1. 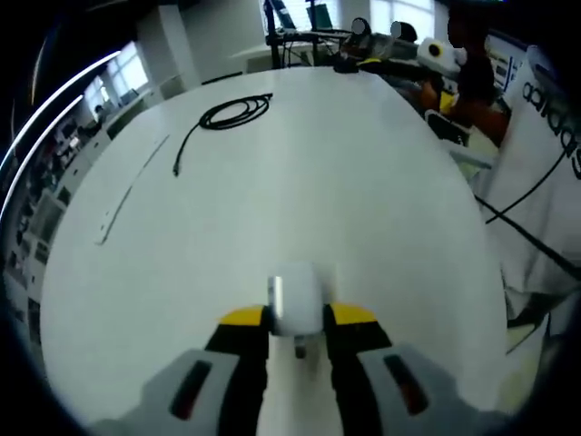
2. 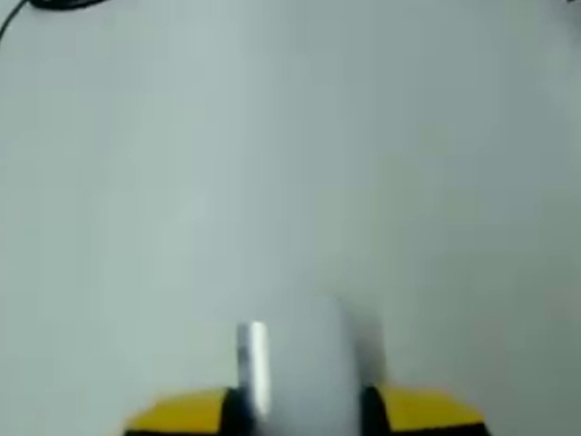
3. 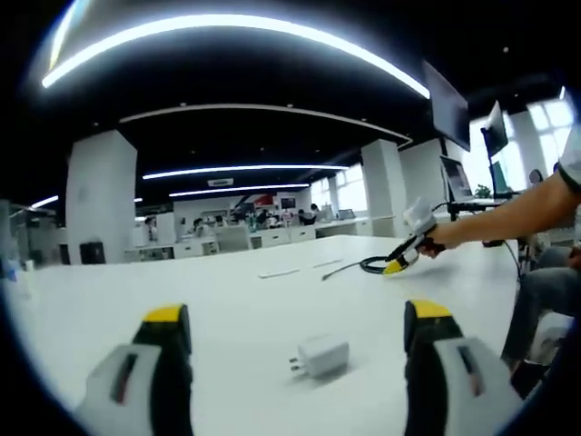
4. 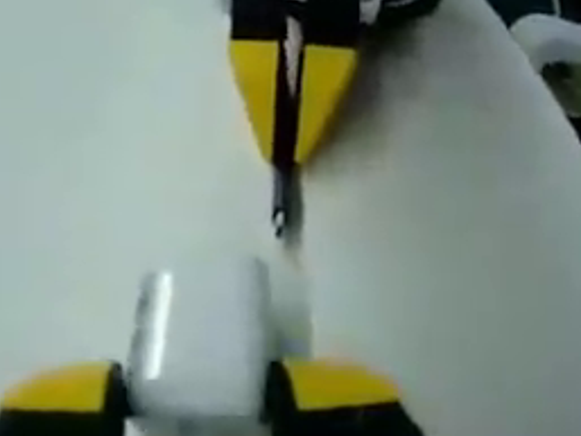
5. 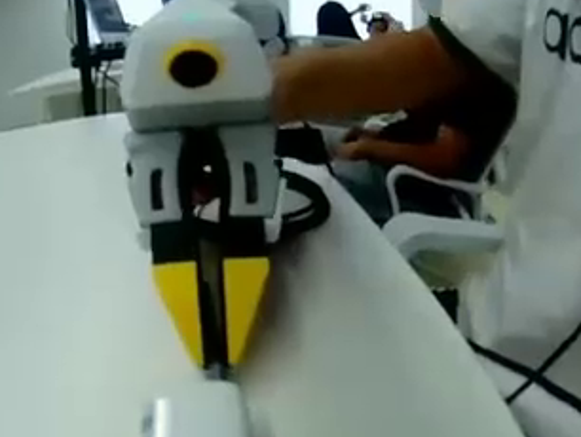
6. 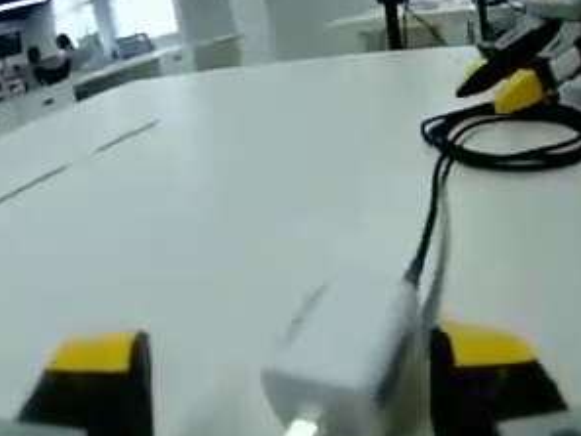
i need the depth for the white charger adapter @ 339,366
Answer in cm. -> 10.1 centimeters
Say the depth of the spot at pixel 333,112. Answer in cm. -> 45.1 centimeters
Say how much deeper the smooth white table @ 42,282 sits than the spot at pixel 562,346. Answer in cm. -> 10.7 centimeters
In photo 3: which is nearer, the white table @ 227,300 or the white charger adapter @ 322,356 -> the white charger adapter
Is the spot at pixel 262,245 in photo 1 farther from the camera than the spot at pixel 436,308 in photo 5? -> no
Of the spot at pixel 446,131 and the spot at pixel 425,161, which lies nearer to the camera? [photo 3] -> the spot at pixel 446,131
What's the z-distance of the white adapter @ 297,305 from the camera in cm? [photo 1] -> 10.4 centimeters
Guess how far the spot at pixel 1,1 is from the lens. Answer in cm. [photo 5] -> 353.4 centimeters
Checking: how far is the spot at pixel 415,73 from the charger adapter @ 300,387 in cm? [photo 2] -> 17.7 centimeters
